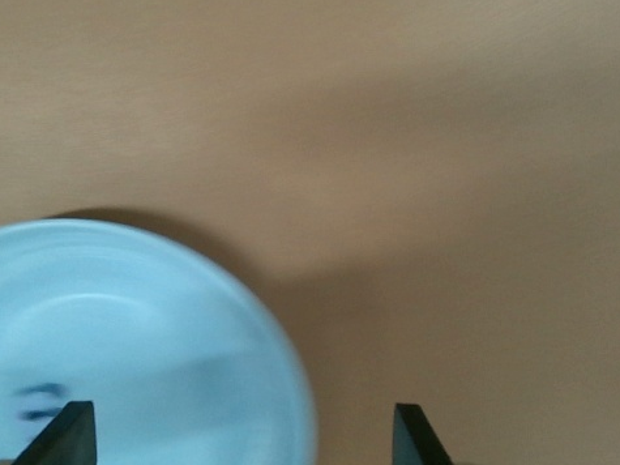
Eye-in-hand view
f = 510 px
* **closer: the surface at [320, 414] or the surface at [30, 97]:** surface at [30, 97]
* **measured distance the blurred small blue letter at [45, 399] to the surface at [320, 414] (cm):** 13.5
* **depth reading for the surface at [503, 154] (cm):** 23.1
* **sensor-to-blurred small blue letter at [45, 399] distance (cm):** 23.4
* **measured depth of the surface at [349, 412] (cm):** 25.1
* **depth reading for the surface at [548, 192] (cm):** 23.6
